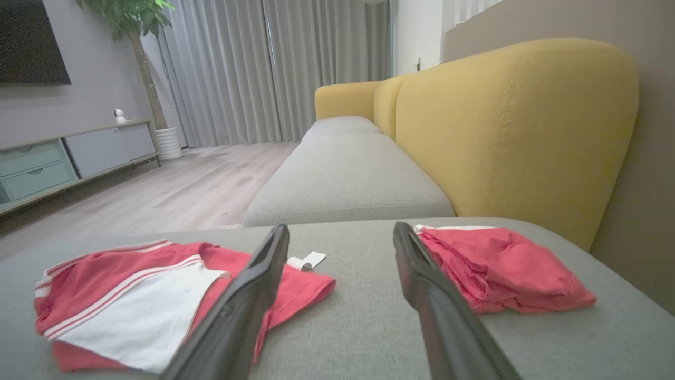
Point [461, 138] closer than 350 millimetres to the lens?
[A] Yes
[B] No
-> B
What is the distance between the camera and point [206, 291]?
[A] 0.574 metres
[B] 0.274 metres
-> B
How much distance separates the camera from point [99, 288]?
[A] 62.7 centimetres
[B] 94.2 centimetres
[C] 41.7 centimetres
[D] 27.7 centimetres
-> D
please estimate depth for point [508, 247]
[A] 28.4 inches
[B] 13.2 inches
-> B
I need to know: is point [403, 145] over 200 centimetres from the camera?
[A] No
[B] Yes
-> A
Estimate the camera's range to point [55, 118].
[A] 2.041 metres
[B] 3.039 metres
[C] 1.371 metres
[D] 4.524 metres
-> A
